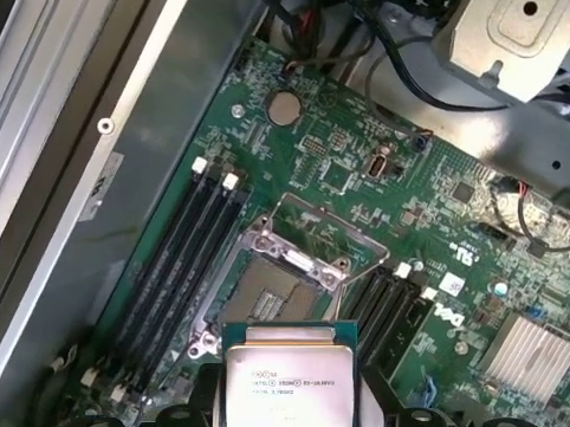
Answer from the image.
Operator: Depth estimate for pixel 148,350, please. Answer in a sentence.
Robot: Pixel 148,350 appears at a camera distance of 292 millimetres.
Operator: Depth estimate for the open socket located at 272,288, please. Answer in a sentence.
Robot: The open socket located at 272,288 appears at a camera distance of 289 millimetres.
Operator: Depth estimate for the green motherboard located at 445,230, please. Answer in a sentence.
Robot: The green motherboard located at 445,230 appears at a camera distance of 298 millimetres.
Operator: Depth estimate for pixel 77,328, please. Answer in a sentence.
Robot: Pixel 77,328 appears at a camera distance of 270 millimetres.
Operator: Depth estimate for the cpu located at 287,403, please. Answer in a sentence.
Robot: The cpu located at 287,403 appears at a camera distance of 138 millimetres.
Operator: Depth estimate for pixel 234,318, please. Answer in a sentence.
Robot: Pixel 234,318 appears at a camera distance of 292 millimetres.
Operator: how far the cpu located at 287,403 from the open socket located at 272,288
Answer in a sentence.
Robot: The open socket located at 272,288 lies at a distance from the cpu located at 287,403 of about 151 millimetres.
